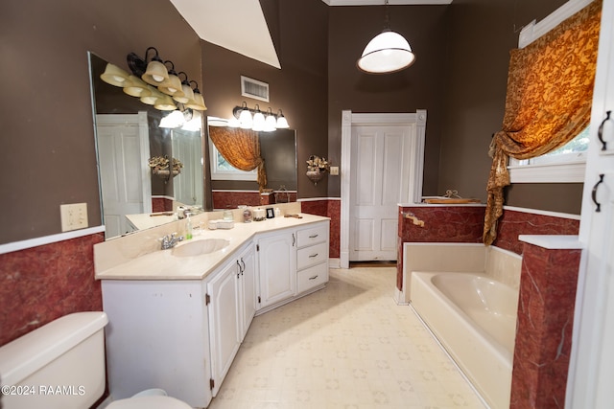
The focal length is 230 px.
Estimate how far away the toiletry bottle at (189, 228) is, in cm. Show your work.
Edge pixels: (188, 213), (188, 239)
True size: about 21.7 cm
Size in the image = 239 - 213 = 26 px
Distance = focal length * true size / size in the image = 230 * 21.7 / 26 = 192.0 cm
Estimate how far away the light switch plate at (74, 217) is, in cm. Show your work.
Edge pixels: (74, 203), (74, 230)
True size: about 12.5 cm
Size in the image = 230 - 203 = 27 px
Distance = focal length * true size / size in the image = 230 * 12.5 / 27 = 106.5 cm
